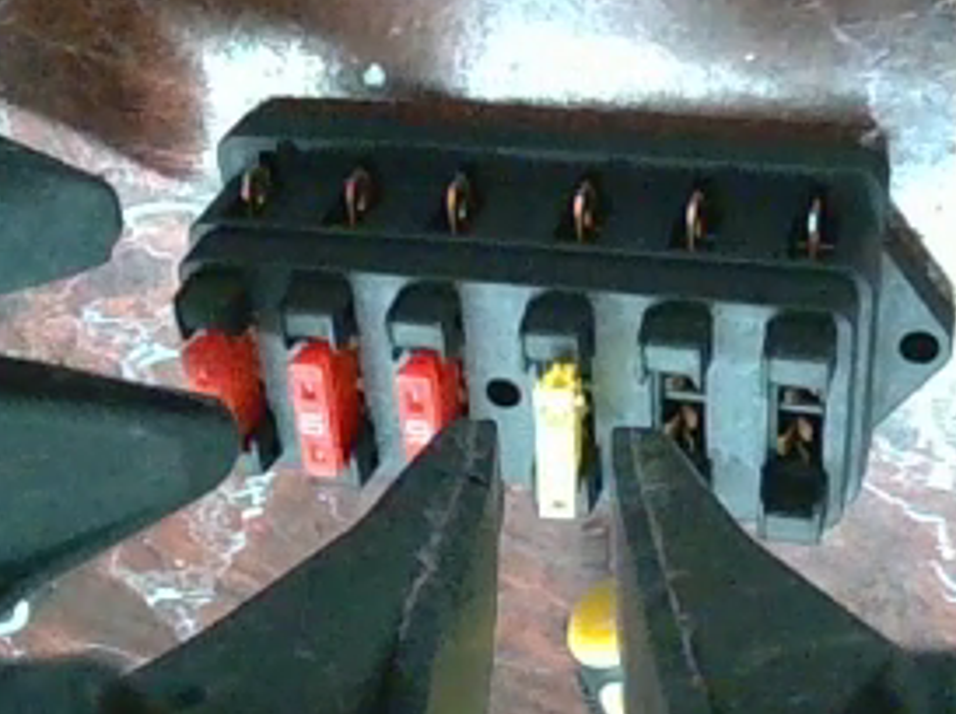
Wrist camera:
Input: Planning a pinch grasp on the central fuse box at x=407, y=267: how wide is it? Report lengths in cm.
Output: ~5.4 cm
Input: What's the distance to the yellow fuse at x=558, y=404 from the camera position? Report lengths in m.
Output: ~0.171 m
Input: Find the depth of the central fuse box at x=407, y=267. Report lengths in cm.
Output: ~17.6 cm
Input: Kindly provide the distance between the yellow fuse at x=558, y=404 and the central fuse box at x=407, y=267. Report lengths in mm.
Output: ~26 mm
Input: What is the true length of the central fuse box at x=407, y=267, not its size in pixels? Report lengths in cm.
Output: ~10.4 cm
